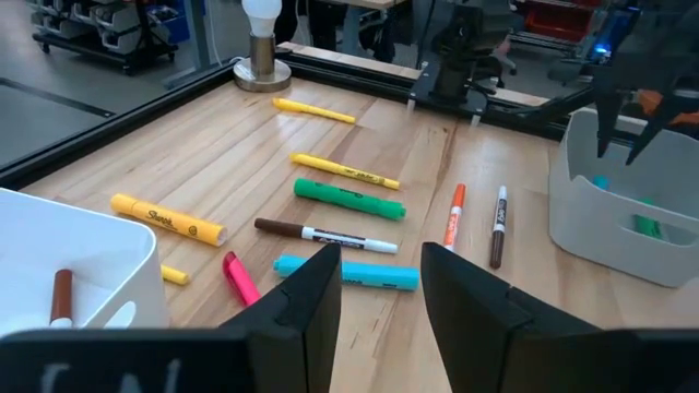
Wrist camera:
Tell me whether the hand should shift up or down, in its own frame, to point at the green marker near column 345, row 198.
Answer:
down
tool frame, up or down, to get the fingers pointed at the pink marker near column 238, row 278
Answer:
down
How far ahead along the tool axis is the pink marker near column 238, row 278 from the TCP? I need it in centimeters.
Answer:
about 15.0 centimeters
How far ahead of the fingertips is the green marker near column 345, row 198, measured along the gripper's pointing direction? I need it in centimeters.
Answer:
about 25.7 centimeters
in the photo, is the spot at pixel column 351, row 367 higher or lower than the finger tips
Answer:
lower
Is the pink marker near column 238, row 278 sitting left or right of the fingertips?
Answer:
left
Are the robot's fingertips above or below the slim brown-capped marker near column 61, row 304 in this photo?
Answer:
above
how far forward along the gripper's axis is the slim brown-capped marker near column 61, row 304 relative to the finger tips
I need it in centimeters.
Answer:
about 11.2 centimeters
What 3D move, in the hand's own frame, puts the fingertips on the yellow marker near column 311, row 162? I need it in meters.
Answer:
left 0.061 meters, down 0.049 meters, forward 0.326 meters
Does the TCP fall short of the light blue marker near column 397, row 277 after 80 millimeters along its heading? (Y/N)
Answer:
Y
